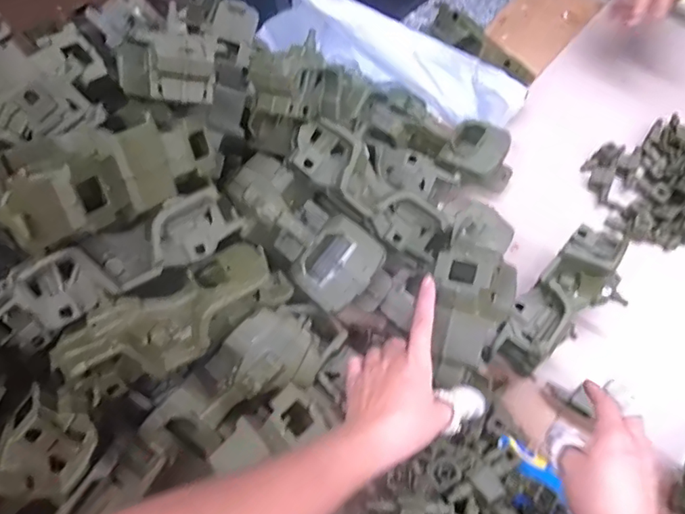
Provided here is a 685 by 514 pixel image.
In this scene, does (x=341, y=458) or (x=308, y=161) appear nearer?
(x=341, y=458)

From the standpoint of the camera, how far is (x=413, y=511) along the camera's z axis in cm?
40.5

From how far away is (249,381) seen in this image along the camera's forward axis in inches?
17.26

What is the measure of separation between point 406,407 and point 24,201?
29.0cm

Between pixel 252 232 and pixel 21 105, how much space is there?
0.216 metres

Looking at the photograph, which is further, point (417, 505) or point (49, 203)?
point (417, 505)

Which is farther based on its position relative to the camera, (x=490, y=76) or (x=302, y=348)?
(x=490, y=76)

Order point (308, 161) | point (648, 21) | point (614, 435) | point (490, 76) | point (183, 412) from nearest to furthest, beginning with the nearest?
point (614, 435) < point (183, 412) < point (308, 161) < point (490, 76) < point (648, 21)

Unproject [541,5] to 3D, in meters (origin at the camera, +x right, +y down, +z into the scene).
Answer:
(0.307, -0.388, 0.818)

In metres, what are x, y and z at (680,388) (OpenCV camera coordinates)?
(0.355, 0.138, 0.557)

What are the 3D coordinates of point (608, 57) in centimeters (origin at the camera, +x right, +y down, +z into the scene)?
(38.0, -28.5, 75.8)

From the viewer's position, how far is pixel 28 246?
35.1cm

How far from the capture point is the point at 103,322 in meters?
0.415

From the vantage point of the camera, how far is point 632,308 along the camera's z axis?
581mm

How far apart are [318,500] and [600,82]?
0.672m

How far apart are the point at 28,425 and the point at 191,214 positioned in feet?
0.641

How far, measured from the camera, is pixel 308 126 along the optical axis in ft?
1.633

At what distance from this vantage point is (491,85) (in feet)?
2.141

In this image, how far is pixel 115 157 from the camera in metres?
0.395

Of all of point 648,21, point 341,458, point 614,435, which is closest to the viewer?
point 341,458

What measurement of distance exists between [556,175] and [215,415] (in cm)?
49.2

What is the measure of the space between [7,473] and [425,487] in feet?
1.015

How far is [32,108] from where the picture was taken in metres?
0.409
